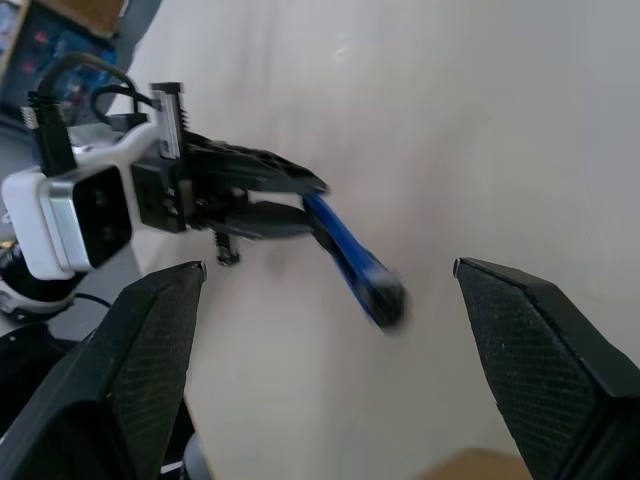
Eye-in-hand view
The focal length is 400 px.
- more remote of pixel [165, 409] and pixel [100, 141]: pixel [100, 141]
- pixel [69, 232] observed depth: 158mm
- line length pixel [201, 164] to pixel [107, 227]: 54mm
